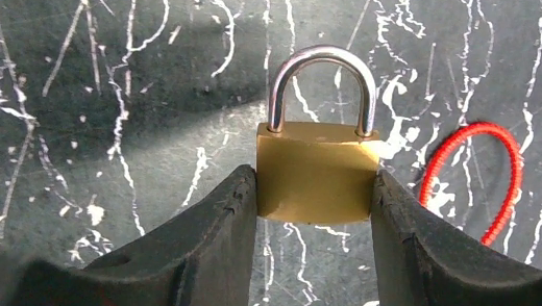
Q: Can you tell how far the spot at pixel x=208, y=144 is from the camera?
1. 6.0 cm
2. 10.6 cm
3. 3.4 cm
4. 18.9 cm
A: 4. 18.9 cm
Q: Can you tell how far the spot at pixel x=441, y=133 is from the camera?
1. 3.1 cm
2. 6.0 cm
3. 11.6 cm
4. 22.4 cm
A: 4. 22.4 cm
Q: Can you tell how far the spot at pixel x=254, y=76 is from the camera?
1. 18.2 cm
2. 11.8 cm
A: 1. 18.2 cm
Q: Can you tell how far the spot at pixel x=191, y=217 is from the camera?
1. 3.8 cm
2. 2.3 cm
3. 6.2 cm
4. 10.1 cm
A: 4. 10.1 cm
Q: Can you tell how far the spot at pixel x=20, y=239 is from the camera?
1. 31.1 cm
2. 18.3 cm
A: 2. 18.3 cm
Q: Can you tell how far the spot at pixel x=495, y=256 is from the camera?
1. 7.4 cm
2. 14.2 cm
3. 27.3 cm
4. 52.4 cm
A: 1. 7.4 cm
